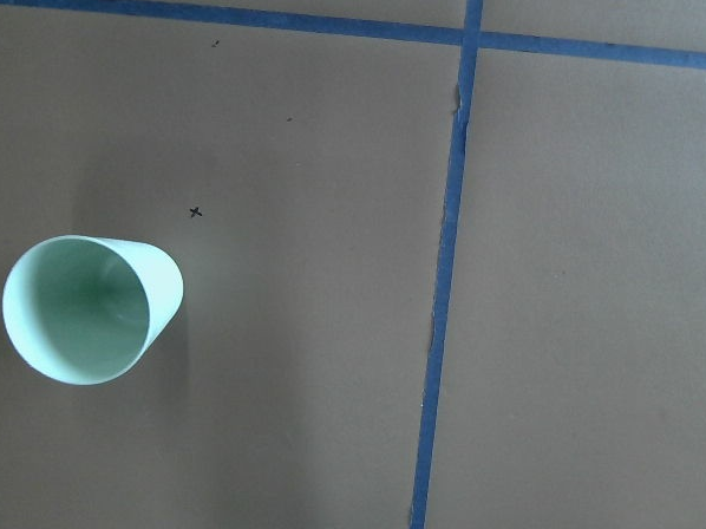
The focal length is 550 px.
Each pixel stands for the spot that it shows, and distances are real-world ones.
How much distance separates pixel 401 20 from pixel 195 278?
0.210 meters

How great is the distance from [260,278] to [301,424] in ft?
0.338

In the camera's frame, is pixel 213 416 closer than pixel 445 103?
No

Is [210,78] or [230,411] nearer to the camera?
[210,78]

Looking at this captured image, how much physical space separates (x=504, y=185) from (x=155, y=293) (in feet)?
0.727

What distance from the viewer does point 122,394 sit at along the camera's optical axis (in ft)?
1.208

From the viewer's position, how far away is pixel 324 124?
0.347m

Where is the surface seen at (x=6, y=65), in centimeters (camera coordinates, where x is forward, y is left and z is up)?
(34.4, 21.7, 12.5)

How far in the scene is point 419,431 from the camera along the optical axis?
37.0 cm

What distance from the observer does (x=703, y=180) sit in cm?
34.9

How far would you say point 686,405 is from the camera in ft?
1.202

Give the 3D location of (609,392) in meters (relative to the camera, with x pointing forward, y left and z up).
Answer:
(0.366, -0.174, -0.087)

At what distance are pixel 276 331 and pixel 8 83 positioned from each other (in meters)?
0.230

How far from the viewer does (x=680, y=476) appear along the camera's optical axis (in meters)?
0.372

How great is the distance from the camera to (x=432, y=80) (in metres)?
0.343

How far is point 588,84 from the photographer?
0.343 meters

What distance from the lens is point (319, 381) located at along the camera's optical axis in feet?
1.202

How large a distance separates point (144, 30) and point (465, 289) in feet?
0.857

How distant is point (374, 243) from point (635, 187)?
0.567 feet

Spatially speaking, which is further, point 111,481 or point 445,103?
point 111,481

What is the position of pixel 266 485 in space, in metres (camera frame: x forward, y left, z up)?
(0.375, 0.059, -0.151)
